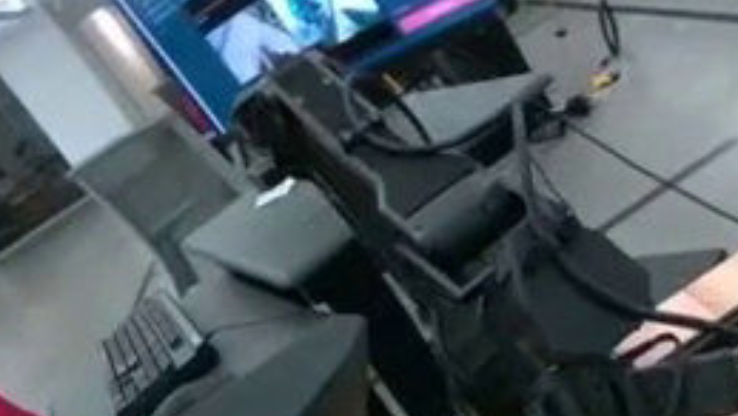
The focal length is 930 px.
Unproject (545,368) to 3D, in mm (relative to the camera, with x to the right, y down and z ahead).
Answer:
(96, 87, 493)

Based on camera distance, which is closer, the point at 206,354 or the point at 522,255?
the point at 522,255

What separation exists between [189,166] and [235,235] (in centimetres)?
145.1

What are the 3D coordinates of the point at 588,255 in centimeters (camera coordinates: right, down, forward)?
(10.8, 2.3, 44.3)

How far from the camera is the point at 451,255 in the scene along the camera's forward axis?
0.521 m

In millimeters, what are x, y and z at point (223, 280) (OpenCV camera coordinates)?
(-227, 116, 1517)

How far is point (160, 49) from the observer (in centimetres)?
150.0

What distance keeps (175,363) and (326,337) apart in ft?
3.767

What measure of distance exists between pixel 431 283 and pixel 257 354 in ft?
2.194

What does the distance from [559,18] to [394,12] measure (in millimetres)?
4514

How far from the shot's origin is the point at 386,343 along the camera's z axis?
3.673ft

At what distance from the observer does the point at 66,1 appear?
187.71 inches

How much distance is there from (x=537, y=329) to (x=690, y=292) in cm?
44.7

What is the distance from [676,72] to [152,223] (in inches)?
90.69

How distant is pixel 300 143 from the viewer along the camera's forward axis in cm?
63.9

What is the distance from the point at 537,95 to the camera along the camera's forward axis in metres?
1.215

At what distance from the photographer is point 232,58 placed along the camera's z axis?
4.551 feet

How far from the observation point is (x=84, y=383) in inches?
56.87

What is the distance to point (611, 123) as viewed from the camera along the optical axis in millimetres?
3832
